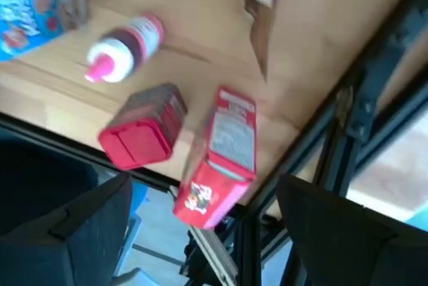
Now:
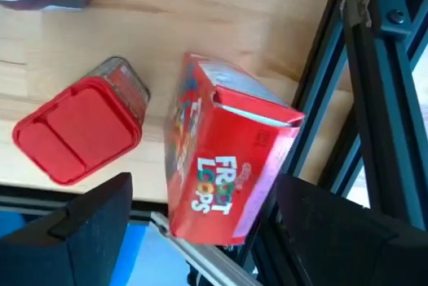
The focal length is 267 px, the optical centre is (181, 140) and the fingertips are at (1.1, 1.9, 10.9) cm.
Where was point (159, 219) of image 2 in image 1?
[174, 191]
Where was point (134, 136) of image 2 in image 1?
[167, 154]
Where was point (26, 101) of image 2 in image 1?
[102, 96]
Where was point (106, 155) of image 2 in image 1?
[148, 160]
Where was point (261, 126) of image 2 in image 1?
[228, 178]
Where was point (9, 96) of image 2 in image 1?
[91, 89]
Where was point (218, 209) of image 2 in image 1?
[199, 210]
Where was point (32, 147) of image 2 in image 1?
[107, 146]
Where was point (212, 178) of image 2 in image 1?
[197, 194]
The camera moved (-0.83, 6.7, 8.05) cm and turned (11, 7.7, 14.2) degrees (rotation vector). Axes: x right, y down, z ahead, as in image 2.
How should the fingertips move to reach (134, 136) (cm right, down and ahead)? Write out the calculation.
Match in image 1: (167, 154)
Lens distortion: small
Corrected for the turn = (167, 154) rotated by (-11, -7.7, -14.2) degrees = (140, 215)
Disparity in y = 215 - 136 = 79 px
Pixels from centre = 215 - 140 = 75 px
Depth = (focal length * move down - pixels from centre * move ahead) / disparity = (267 * 6.7 - 75 * 8.05) / 79 = (1788.9 - 603.75) / 79 = 1185.15 / 79 = 15.0 cm
Right of the camera = (x - centre x) * depth / focal length = (134 - 181) * 15.0 / 267 = -2.6 cm
Down from the camera = (y - centre y) * depth / focal length = (136 - 140) * 15.0 / 267 = -0.2 cm
Offset = (right, down, depth) - fingertips = (-2.6, -0.2, 15.0) - (1.1, 1.9, 10.9) = (-3.7, -2.1, 4.1) cm
Between the fingers? no
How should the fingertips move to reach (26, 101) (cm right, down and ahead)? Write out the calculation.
Match in image 1: (102, 96)
Lens distortion: small
Corrected for the turn = (102, 96) rotated by (-11, -7.7, -14.2) degrees = (60, 172)
Disparity in y = 172 - 101 = 71 px
Pixels from centre = 172 - 140 = 32 px
Depth = (focal length * move down - pixels from centre * move ahead) / disparity = (267 * 6.7 - 32 * 8.05) / 71 = (1788.9 - 257.6) / 71 = 1531.3 / 71 = 21.6 cm
Right of the camera = (x - centre x) * depth / focal length = (26 - 181) * 21.6 / 267 = -12.5 cm
Down from the camera = (y - centre y) * depth / focal length = (101 - 140) * 21.6 / 267 = -3.2 cm
Offset = (right, down, depth) - fingertips = (-12.5, -3.2, 21.6) - (1.1, 1.9, 10.9) = (-13.6, -5.1, 10.7) cm
Between the fingers? no
